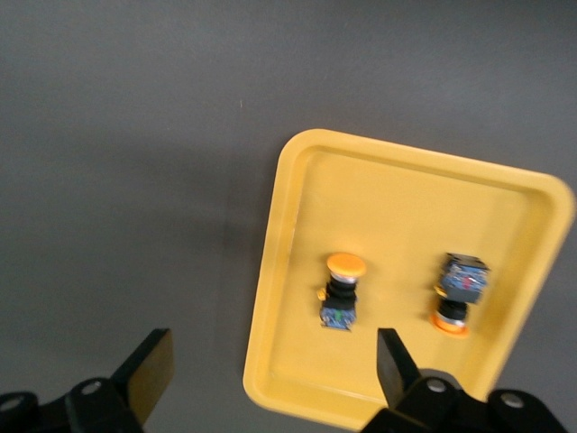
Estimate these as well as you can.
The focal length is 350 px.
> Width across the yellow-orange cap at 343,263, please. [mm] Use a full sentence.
The span of the yellow-orange cap at 343,263 from edge to edge is 39 mm.
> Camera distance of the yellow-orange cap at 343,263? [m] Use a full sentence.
From the viewpoint of this photo, the yellow-orange cap at 343,263 is 0.354 m away.
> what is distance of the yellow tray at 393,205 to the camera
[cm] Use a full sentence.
The distance between the lens and the yellow tray at 393,205 is 34.9 cm.
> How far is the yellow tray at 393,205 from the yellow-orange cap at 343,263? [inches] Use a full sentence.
A string stretched from the yellow tray at 393,205 to the yellow-orange cap at 343,263 would measure 3.0 in.
